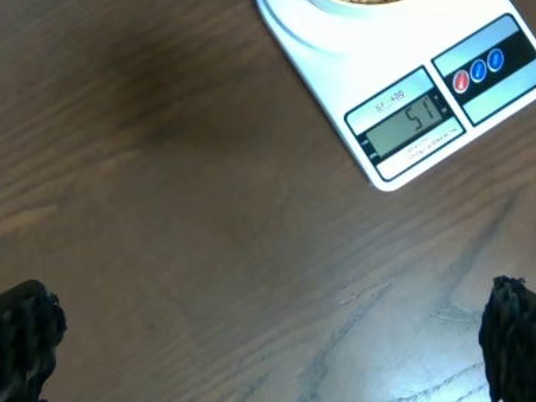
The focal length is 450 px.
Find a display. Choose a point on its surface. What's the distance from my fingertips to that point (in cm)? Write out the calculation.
Where the fingertips would meet: pixel (270, 312), depth ~ 9.5 cm
Display: pixel (418, 116), depth ~ 31.1 cm
Ahead = object depth - fingertip depth = 31.1 - 9.5 = 21.6 cm
Right of the fingertips ~ 10.0 cm
Down from the fingertips ~ -5.9 cm
Straight-line distance = sqrt(ahead**2 + right**2 + down**2) = sqrt(21.6**2 + 10.0**2 + (-5.9)**2) = 24.5 cm
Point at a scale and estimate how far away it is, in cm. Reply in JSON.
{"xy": [421, 74], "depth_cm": 31.2}
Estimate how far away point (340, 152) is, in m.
0.327
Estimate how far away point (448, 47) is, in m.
0.314
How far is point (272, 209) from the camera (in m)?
0.322
